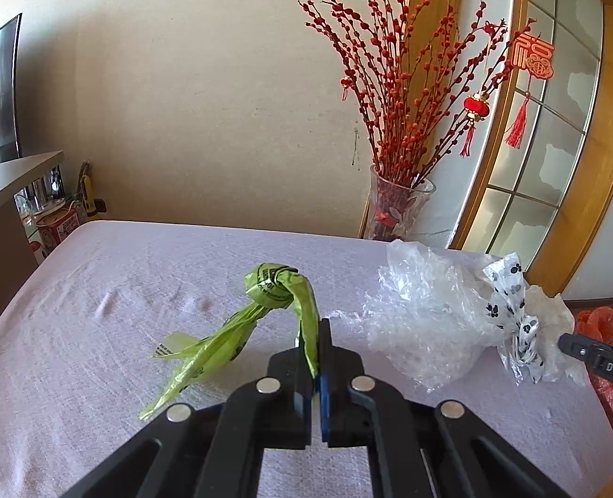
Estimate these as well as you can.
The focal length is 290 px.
Input: Figure out whether pixel (169, 216) or pixel (294, 483) is nearer the camera.
Output: pixel (294, 483)
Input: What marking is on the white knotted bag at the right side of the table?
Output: It has black paw prints on it.
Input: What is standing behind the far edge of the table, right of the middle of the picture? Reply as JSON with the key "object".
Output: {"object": "glass vase holding branches with red buds"}
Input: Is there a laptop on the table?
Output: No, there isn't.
Input: For my depth test, please say which of pixel (142, 275) and pixel (333, 217) is the farther object.
Output: pixel (333, 217)
Input: Estimate the distance between the camera and pixel (278, 22). (in centimetres) Leave out the unit.
Output: 59.5
Input: The green bag at pixel (269, 295) is less than 6 centimeters from camera, true? Yes or no?
Output: No
